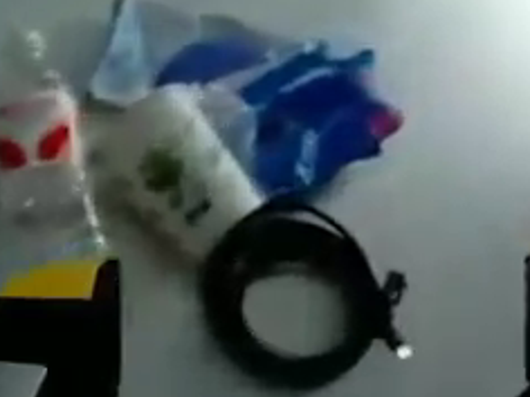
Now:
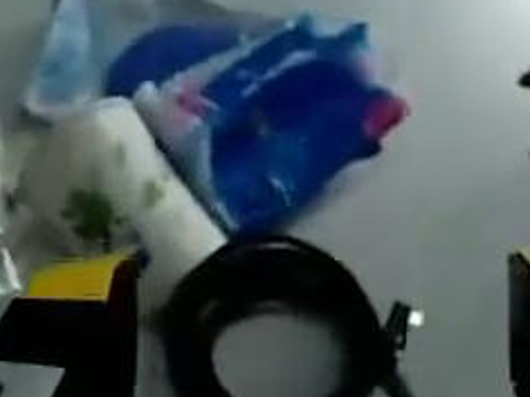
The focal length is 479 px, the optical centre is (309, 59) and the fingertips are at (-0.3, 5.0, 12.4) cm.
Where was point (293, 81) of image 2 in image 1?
[313, 91]
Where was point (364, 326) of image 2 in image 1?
[366, 287]
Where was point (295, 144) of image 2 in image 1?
[313, 140]
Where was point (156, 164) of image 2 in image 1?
[215, 138]
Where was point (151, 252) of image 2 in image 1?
[212, 203]
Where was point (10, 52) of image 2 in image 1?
[73, 45]
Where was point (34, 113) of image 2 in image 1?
[98, 98]
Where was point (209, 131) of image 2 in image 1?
[254, 121]
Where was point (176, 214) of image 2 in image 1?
[231, 178]
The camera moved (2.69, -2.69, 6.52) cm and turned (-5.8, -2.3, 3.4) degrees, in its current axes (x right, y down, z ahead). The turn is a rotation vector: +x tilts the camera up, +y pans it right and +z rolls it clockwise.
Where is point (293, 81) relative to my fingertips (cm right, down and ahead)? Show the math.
In image 1: (313, 91)
Lens distortion: small
Corrected for the turn = (313, 91) rotated by (5.8, 2.3, -3.4) degrees = (333, 42)
Parallax in x = 333 − 293 = 40 px
Pixels from centre = 333 − 309 = 24 px
Depth = (focal length × move right − pixels from centre × move ahead) ÷ parallax = (479 × 2.69 − 24 × 6.52) ÷ 40 = (1288.51 − 156.48) ÷ 40 = 1132.03 ÷ 40 = 28.3 cm
Right of the camera = (x − centre x) × depth ÷ focal length = (293 − 309) × 28.3 ÷ 479 = -0.9 cm
Down from the camera = (y − centre y) × depth ÷ focal length = (81 − 59) × 28.3 ÷ 479 = 1.3 cm
From the fingertips = (right, down, depth) − fingertips = (-0.9, 1.3, 28.3) − (-0.3, 5.0, 12.4) = (-0.6, -3.7, 15.9) cm
If I closed now, would that point be between the fingertips? no
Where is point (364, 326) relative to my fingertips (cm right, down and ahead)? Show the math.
In image 1: (366, 287)
Lens distortion: too large to triangulate
Depth ≈ 21.6 cm
Right of the camera ≈ 2.8 cm
Down from the camera ≈ 13.6 cm
From the fingertips = (right, down, depth) − fingertips = (2.8, 13.6, 21.6) − (-0.3, 5.0, 12.4) = (3.1, 8.6, 9.2) cm
If I closed now, would that point be between the fingertips? no
